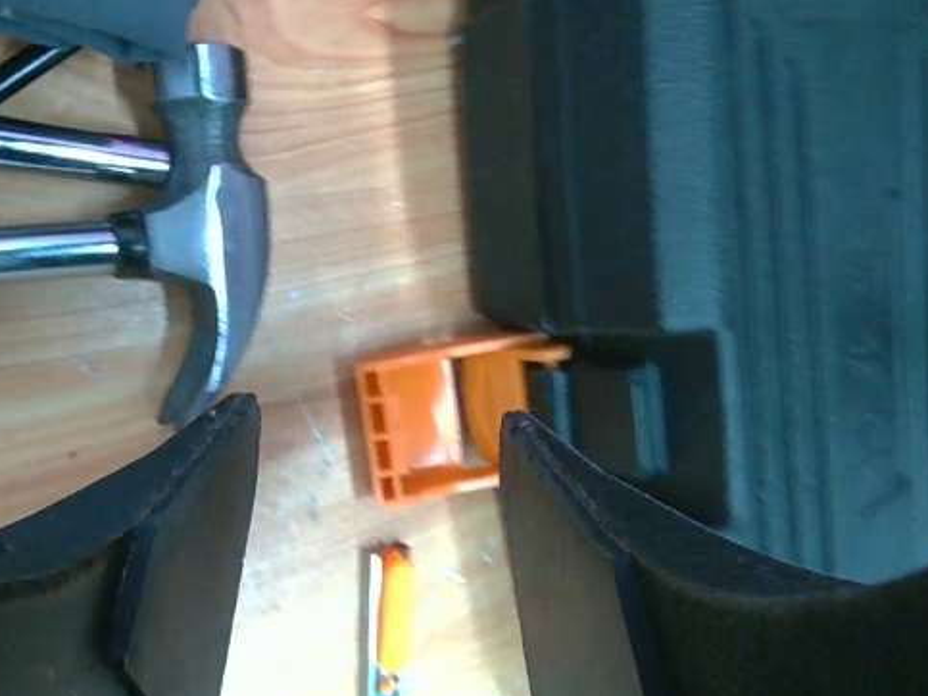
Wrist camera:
Q1. How far are you from the orange clasp at pixel x=427, y=418? Measure from the fingertips. Report lengths in centimeters.
A1. Approximately 3.7 cm.

Q2. What's the distance between the gripper's fingertips and the screwdriver at pixel x=387, y=668? Report lengths in centimeters.
A2. Approximately 7.5 cm.

